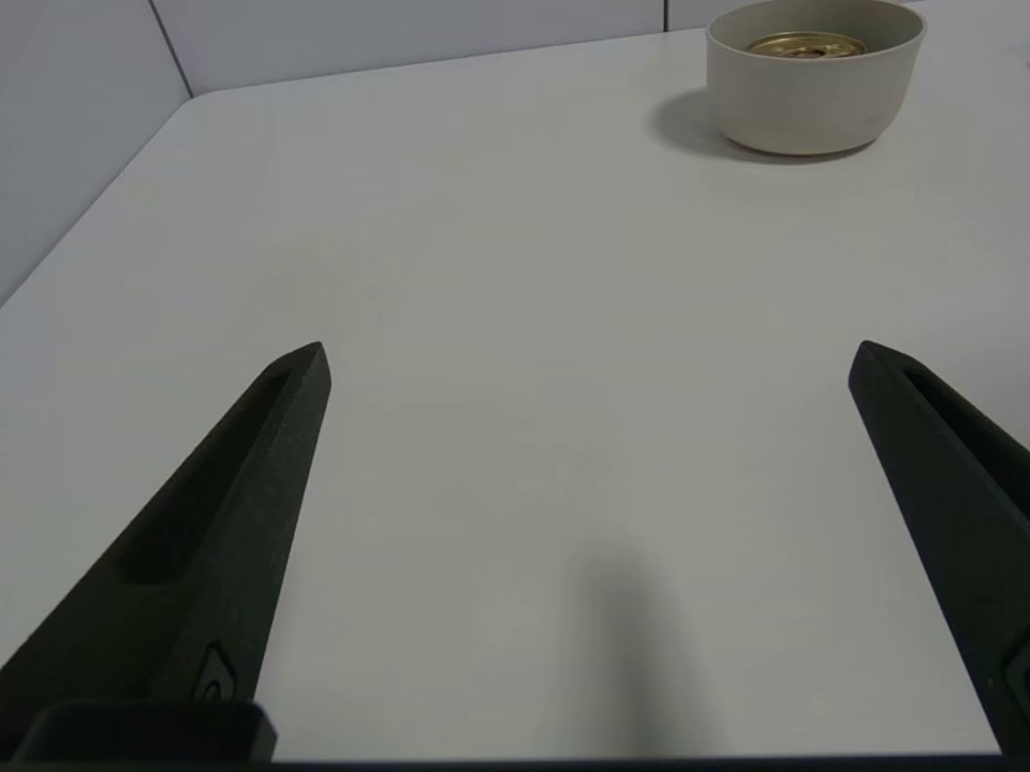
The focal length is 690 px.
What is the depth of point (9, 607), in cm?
22.1
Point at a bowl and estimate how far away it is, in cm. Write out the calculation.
Position in the image: (814, 103)
Opposite edges: (706, 78), (911, 78)
Size in pixels = 911 - 706 = 205 px
Actual size ≈ 10.4 cm
Distance from the camera = focal length · actual size / size in pixels = 690 · 10.4 / 205 = 35.0 cm
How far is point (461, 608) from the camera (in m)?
0.203
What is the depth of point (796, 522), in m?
0.212
